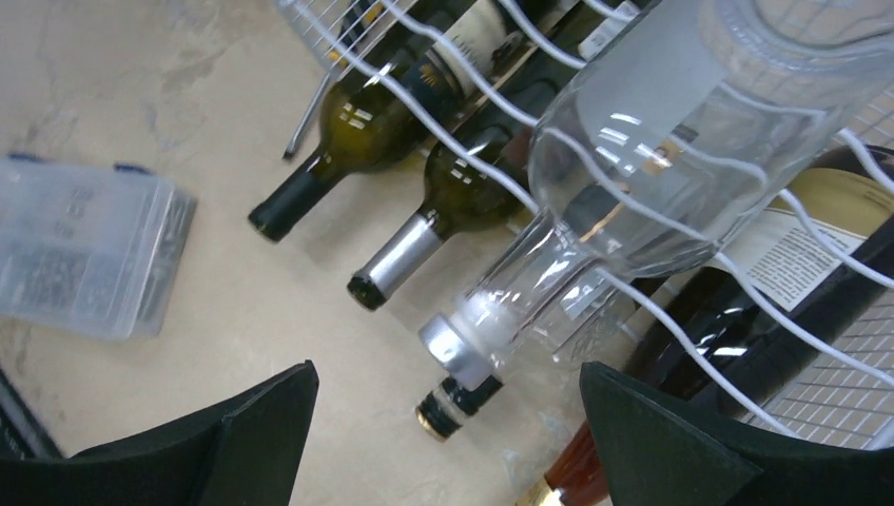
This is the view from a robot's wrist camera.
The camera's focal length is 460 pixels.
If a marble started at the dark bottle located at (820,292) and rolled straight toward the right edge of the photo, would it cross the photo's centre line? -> No.
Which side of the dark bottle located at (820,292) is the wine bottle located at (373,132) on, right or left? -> Left.
